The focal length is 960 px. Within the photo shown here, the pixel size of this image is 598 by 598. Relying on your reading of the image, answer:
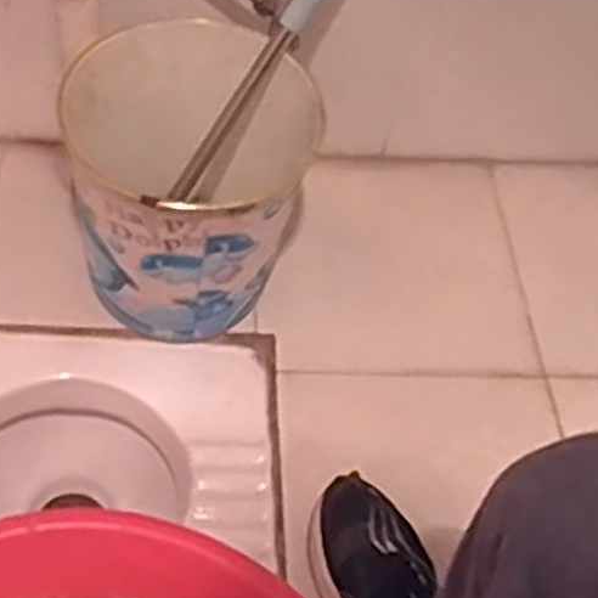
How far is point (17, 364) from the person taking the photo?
1014 millimetres

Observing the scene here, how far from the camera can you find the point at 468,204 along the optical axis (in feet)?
4.10

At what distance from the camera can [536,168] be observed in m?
1.30

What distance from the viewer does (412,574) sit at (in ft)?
2.83

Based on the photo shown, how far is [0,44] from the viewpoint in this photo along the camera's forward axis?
1.06 meters

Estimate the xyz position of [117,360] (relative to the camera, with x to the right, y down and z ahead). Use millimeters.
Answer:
(-195, 64, 1030)

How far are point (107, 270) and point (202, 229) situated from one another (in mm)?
172

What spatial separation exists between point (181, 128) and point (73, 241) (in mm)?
189

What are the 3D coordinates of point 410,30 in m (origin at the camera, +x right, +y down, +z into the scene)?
(0.134, -0.323, 1.141)

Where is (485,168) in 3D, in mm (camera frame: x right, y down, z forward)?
(249, -178, 1310)

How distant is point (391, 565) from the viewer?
0.86 metres

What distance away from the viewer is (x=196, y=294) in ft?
3.17

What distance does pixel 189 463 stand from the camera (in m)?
1.01

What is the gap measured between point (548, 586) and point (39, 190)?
844 millimetres

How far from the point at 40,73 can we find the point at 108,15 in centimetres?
11.7

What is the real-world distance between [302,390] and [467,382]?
0.599ft

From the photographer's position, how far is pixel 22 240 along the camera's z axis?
1103 mm
